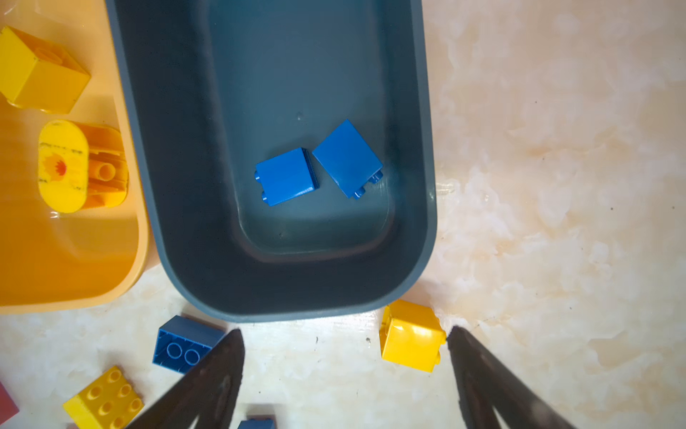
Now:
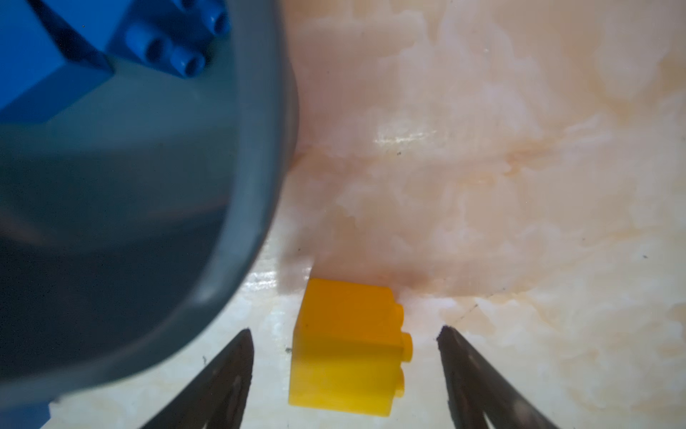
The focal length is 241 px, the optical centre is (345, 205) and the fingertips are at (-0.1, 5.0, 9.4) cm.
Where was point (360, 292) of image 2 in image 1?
[417, 307]
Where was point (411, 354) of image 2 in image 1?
[445, 339]
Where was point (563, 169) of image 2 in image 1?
[524, 256]
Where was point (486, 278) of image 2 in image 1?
[484, 309]
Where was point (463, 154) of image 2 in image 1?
[473, 243]
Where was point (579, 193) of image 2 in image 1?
[533, 269]
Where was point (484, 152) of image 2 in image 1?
[484, 243]
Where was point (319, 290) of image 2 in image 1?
[396, 303]
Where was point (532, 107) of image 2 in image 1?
[507, 225]
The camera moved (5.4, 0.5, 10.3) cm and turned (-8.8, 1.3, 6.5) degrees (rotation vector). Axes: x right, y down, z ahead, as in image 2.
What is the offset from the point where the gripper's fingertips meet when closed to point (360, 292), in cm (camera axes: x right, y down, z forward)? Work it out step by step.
In image 1: (417, 307)
Lens distortion: small
Without the rotation = (417, 307) rotated by (8.8, -1.3, -6.5) degrees = (416, 257)
Parallax in x = 416 − 360 = 56 px
Pixels from centre = 416 − 345 = 71 px
Depth = (focal length × move right − pixels from centre × move ahead) ÷ parallax = (241 × 5.4 − 71 × 10.3) ÷ 56 = (1301.4 − 731.3) ÷ 56 = 570.1 ÷ 56 = 10.2 cm
Right of the camera ≈ 0.6 cm
Down from the camera ≈ 3.4 cm
From the fingertips = (right, down, depth) − fingertips = (0.6, 3.4, 10.2) − (-0.1, 5.0, 9.4) = (0.7, -1.6, 0.8) cm
Is that point where the fingertips would close? maybe
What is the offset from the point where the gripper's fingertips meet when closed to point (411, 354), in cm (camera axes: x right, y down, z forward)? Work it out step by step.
In image 1: (445, 339)
Lens distortion: small
Without the rotation = (445, 339) rotated by (8.8, -1.3, -6.5) degrees = (444, 282)
Parallax in y = 282 − 354 = -72 px
Pixels from centre = 282 − 205 = 77 px
Depth = (focal length × move down − pixels from centre × move ahead) ÷ parallax = (241 × 0.5 − 77 × 10.3) ÷ (-72) = (120.5 − 793.1) ÷ (-72) = -672.6 ÷ (-72) = 9.3 cm
Right of the camera ≈ 2.5 cm
Down from the camera ≈ 5.4 cm
From the fingertips = (right, down, depth) − fingertips = (2.5, 5.4, 9.3) − (-0.1, 5.0, 9.4) = (2.6, 0.4, -0.1) cm
Is that point where the fingertips would close? maybe
